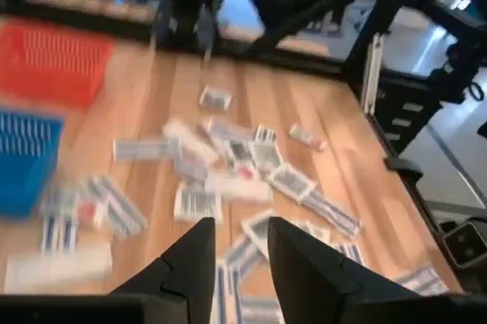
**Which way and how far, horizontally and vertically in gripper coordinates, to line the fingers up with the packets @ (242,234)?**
right: 2.0 cm and down: 12.6 cm

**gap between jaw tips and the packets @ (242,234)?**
25.3 cm

